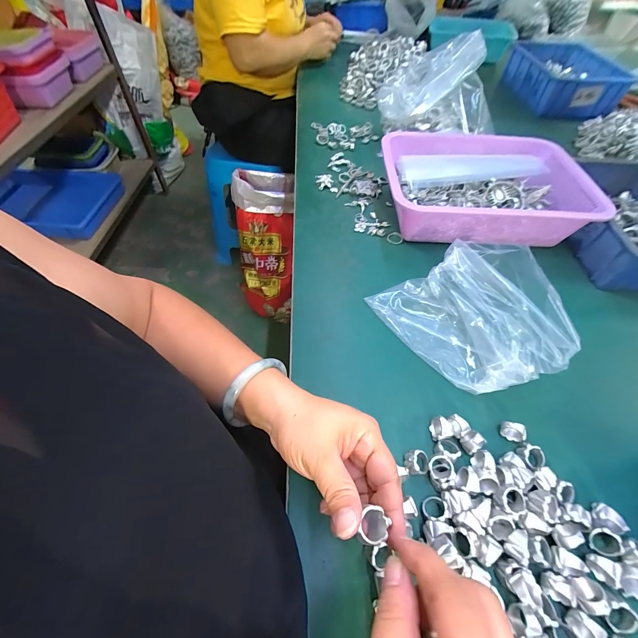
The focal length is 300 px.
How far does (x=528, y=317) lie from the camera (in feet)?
0.960

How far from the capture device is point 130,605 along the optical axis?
120mm

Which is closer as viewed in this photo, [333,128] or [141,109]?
[333,128]

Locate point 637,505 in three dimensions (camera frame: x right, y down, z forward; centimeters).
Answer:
(29.4, 17.2, 27.6)

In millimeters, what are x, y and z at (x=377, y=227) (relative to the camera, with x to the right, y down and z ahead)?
(96, -148, 487)

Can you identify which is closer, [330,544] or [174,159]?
[330,544]

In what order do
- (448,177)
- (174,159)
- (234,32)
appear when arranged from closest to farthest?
1. (448,177)
2. (234,32)
3. (174,159)

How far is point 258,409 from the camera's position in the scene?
0.790ft

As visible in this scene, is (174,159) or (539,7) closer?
(539,7)

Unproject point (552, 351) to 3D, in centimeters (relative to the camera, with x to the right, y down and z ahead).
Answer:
(21.5, 3.0, 27.5)

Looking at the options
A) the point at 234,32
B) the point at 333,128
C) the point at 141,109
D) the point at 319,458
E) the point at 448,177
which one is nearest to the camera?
the point at 319,458

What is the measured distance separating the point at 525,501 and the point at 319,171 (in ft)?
1.914

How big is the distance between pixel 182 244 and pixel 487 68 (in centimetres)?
143.5

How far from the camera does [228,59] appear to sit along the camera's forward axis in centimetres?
82.5

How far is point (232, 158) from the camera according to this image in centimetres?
104.5

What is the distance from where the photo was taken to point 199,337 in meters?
0.280

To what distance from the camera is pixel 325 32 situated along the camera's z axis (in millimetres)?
861

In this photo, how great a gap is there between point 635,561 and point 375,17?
4.959 feet

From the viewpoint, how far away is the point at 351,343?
0.375 metres

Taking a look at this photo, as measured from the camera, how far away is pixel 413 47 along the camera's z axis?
2.774 ft

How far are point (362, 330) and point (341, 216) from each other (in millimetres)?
219

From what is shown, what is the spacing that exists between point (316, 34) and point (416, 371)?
1.032 meters

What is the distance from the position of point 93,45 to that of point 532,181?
1498 mm
